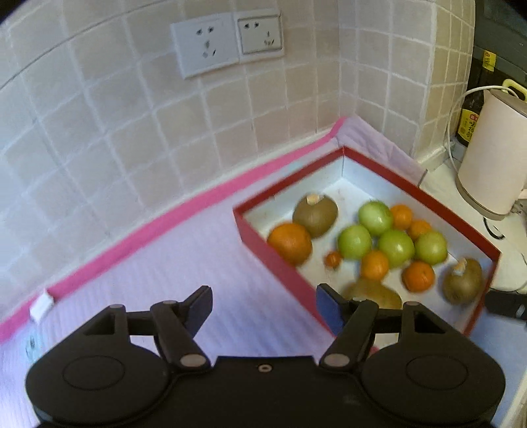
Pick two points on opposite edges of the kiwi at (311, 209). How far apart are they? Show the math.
True size ≈ 5.5 cm
Edges: (300, 200), (331, 226)
Size in pixels = √((331 - 300)² + (226 - 200)²) = 40 px
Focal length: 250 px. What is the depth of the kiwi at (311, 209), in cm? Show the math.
Distance = focal length · true size / size in pixels = 250 · 5.5 / 40 = 34.4 cm
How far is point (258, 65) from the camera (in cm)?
32.6
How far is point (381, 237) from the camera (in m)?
0.29
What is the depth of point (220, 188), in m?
0.41
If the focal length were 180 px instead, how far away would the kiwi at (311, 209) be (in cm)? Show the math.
Distance = focal length · true size / size in pixels = 180 · 5.5 / 40 = 24.8 cm
